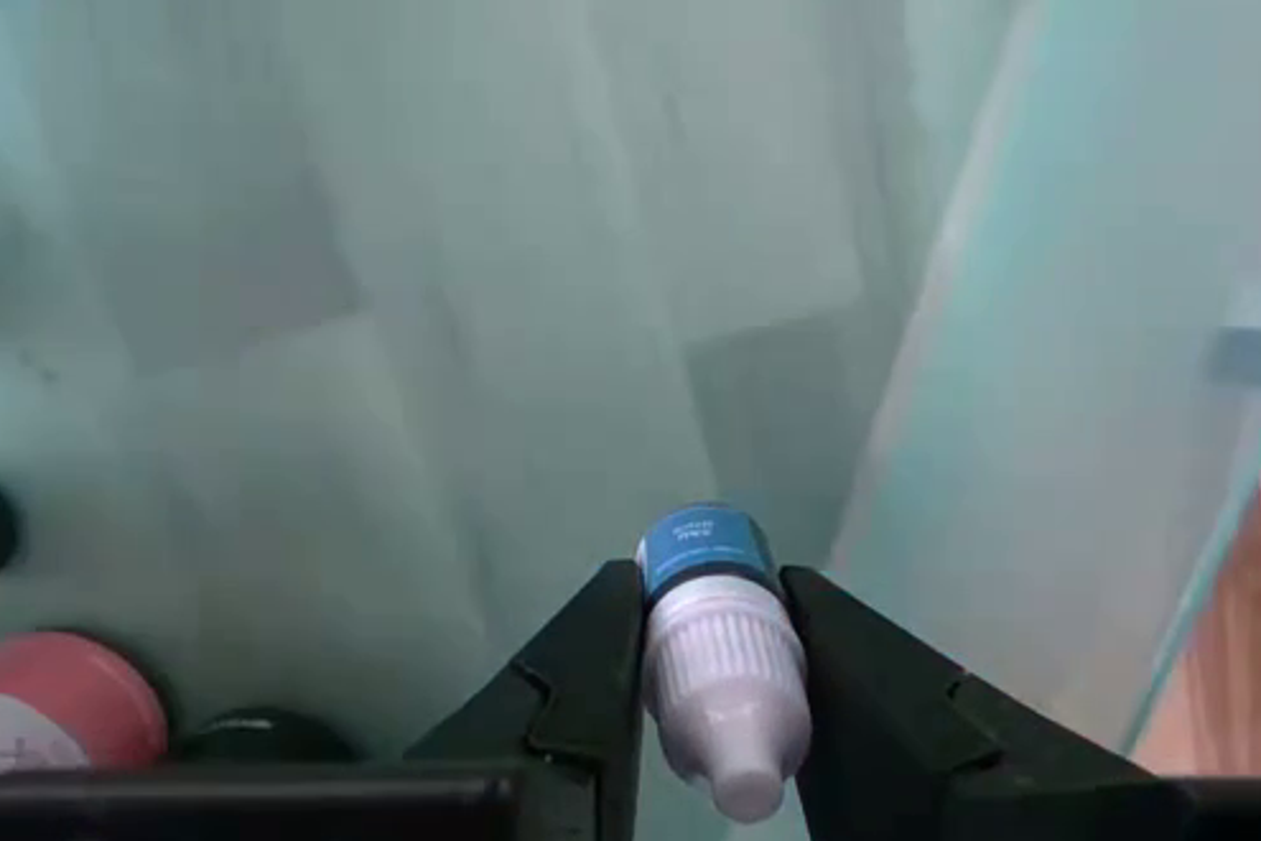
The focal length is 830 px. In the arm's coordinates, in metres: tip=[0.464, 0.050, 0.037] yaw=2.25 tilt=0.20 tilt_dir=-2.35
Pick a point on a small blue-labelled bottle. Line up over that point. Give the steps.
Small blue-labelled bottle: at (717, 648)
Spot straight below the gripper: (728, 611)
Offset right in the image ~ -0.003 m
Offset up in the image ~ 0.005 m, after correcting for the viewing angle (in raw pixels, the point is below the landing spot)
Image right, in the arm's axes = (cos(yaw), sin(yaw)) = (cos(2.25), sin(2.25)) = (-0.628, 0.778)
Image up, in the arm's axes = (-sin(yaw), cos(yaw)) = (-0.778, -0.628)
Move = offset right * image right + offset up * image up = -0.003 * (-0.628, 0.778) + 0.005 * (-0.778, -0.628) = (-0.002, -0.005) m
Goal = tip + move = (0.464, 0.050) + (-0.002, -0.005) = (0.462, 0.045) m
Distance to move = sqrt((-0.002)**2 + (-0.005)**2) = 0.005 m
Already lined up (within 0.02 m)? 0.005 < 0.02, so yes
